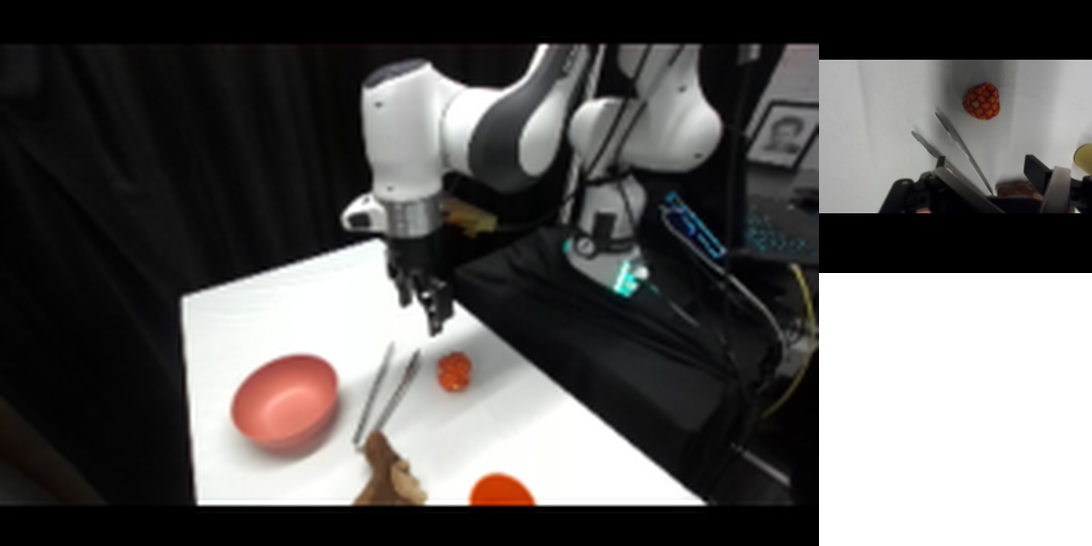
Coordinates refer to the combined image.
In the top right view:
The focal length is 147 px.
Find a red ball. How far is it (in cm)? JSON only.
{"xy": [981, 101], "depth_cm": 24.6}
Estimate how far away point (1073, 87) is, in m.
0.296
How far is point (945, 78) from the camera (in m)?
0.285
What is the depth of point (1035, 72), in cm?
28.8
